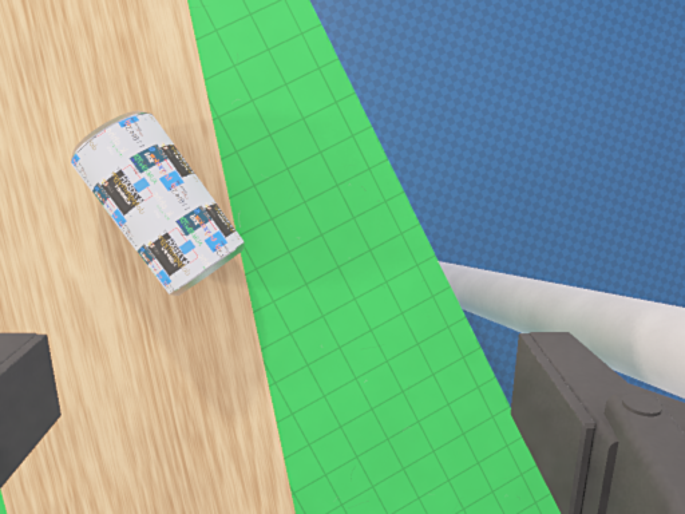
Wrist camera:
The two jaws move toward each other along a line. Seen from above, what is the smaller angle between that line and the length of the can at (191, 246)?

55 deg

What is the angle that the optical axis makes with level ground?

81 deg

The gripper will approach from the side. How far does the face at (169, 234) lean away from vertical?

83 deg

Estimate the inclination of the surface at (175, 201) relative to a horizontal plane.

23 deg

